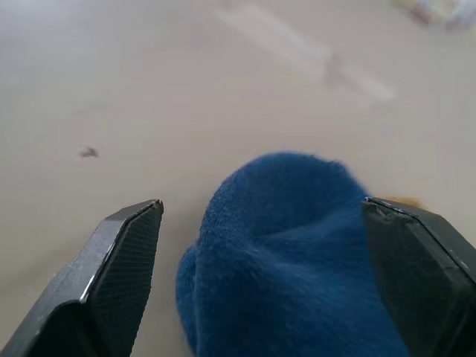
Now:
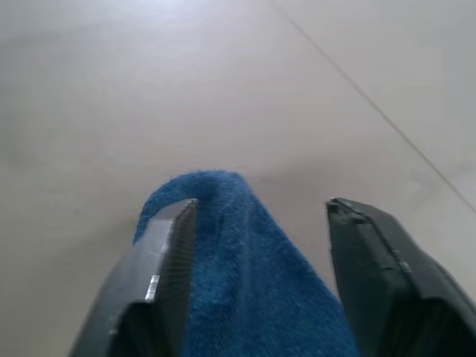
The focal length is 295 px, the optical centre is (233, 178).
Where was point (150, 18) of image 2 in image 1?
out of view
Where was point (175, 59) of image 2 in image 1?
out of view
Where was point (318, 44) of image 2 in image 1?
out of view
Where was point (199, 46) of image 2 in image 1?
out of view
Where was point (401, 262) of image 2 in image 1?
on the gripper
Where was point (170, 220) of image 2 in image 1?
on the gripper
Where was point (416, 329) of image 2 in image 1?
on the gripper
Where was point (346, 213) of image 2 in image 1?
on the gripper
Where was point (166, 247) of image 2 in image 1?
on the gripper
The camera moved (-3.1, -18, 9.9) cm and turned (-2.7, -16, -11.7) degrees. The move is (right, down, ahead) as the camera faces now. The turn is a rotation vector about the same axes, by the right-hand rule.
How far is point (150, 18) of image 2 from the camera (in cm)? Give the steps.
In image 1: out of view, so can't triangulate
Depth ≈ 26.3 cm
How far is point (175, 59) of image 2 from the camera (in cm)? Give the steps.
In image 1: out of view, so can't triangulate
Depth ≈ 23.6 cm
